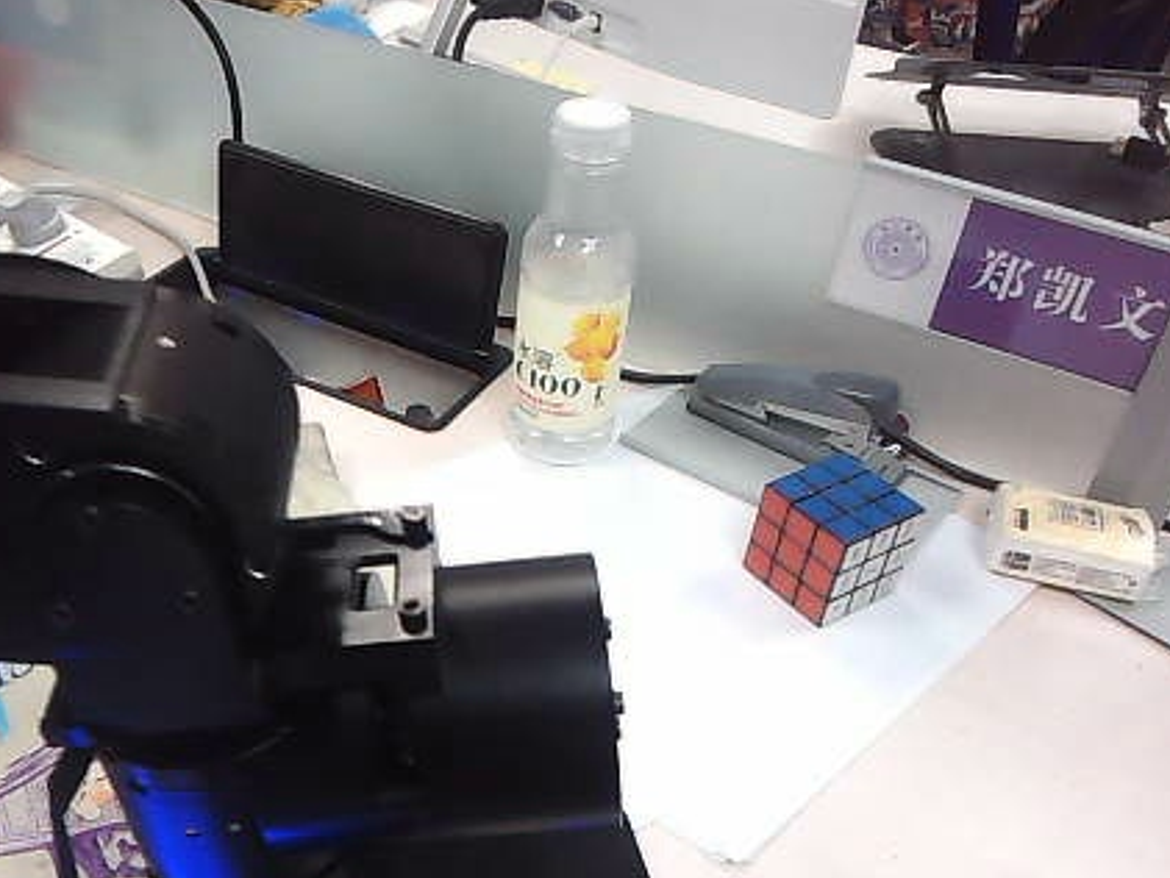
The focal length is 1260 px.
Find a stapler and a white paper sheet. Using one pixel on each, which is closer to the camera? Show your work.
Stapler: at (793, 409), depth ≈ 76.6 cm
White paper sheet: at (751, 707), depth ≈ 61.8 cm
Comparison: 61.8 < 76.6
Answer: white paper sheet
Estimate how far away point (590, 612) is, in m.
0.249
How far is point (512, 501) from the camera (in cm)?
73.5
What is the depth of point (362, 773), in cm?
25.3
